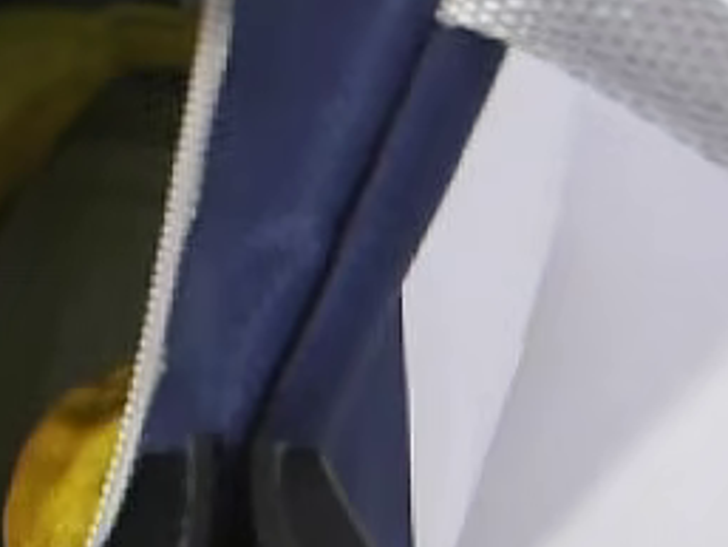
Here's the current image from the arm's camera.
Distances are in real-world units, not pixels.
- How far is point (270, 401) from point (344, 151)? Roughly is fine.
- 2cm
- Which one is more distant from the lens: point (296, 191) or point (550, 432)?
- Point (550, 432)
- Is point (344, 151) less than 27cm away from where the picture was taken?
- Yep
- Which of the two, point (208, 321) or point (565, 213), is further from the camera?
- Point (565, 213)
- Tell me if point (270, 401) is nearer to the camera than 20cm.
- Yep
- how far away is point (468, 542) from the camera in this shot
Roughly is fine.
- 35cm
